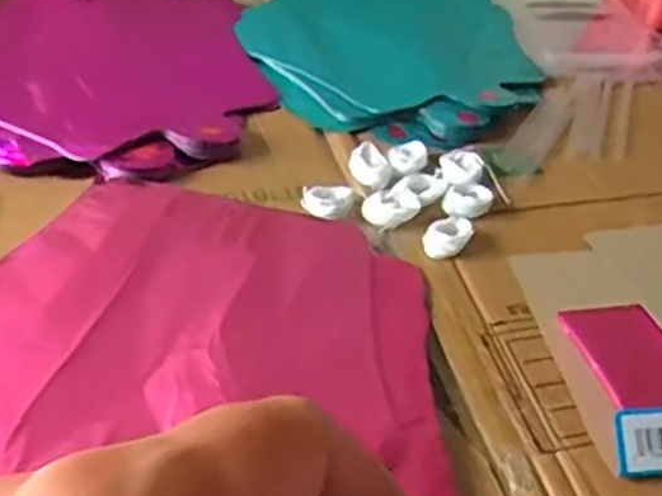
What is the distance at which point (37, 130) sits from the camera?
1.707 ft

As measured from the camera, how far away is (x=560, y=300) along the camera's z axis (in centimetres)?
45.5

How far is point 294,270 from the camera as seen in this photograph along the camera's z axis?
435mm

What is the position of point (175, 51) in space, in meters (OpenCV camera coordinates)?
(-0.113, -0.143, 0.604)

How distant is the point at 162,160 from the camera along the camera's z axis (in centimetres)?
50.9

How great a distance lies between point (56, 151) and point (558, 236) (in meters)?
0.308

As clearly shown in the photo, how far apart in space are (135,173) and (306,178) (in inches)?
4.14

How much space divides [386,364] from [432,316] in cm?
5.0

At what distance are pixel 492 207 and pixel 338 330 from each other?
0.484 ft

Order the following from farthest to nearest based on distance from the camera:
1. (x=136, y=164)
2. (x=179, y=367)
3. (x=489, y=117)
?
1. (x=489, y=117)
2. (x=136, y=164)
3. (x=179, y=367)

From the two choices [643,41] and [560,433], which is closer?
[560,433]

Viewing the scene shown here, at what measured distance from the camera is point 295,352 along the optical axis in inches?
15.56

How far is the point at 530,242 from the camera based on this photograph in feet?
1.603

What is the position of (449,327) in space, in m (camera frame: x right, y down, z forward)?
(0.063, 0.042, 0.433)

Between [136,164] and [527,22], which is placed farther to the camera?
[527,22]

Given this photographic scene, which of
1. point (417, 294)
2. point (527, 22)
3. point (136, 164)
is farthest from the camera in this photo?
point (527, 22)

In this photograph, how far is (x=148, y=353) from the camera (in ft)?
1.271

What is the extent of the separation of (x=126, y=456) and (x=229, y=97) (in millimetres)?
490

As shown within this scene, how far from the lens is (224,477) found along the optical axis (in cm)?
10.5

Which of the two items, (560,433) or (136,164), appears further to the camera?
(136,164)

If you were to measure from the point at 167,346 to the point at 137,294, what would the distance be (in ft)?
0.119

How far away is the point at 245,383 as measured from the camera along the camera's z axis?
0.378 meters

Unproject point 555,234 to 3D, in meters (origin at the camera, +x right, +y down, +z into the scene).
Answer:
(0.136, -0.008, 0.496)
